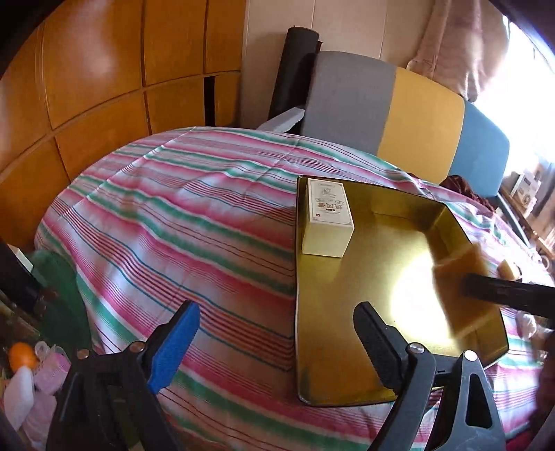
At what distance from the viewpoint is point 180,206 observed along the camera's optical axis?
12.04 inches

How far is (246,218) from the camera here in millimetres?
299

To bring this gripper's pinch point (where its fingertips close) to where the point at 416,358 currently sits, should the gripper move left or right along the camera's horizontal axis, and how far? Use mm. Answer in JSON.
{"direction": "right", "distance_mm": 55}

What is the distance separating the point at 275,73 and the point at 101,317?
1.37 meters

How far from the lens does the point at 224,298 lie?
0.696ft

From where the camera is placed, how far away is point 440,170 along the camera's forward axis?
29.40 inches

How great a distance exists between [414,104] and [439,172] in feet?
1.12

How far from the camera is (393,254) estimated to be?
26.8 cm

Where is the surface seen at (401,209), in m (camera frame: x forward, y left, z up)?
(0.312, -0.212, 0.057)

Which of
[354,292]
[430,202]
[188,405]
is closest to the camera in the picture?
[188,405]

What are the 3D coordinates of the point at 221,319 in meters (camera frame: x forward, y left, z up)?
(0.195, 0.053, -0.075)

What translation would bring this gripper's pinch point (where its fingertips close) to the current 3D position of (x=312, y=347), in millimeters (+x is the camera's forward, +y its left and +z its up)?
(50, -35, -64)

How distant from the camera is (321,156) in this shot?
0.45 m

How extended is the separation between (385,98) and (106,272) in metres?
1.09

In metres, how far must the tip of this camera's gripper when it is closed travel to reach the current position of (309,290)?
0.10

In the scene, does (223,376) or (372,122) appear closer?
(223,376)

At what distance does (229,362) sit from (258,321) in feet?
0.16

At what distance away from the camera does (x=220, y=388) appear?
14.8 cm

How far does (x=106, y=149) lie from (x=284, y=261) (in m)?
0.71

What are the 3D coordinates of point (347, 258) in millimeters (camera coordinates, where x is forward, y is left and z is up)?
(257, -90, -20)

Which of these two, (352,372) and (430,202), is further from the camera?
(430,202)

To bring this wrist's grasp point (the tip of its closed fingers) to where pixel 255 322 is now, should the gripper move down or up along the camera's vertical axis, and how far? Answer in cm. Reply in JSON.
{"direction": "down", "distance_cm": 4.2}

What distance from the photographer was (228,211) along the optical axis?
0.31 metres

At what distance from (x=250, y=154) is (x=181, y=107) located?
0.64m

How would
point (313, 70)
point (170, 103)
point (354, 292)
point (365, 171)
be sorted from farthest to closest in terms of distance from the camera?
point (313, 70)
point (170, 103)
point (365, 171)
point (354, 292)

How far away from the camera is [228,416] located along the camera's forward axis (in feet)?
0.43

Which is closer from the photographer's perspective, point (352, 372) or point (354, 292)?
point (352, 372)
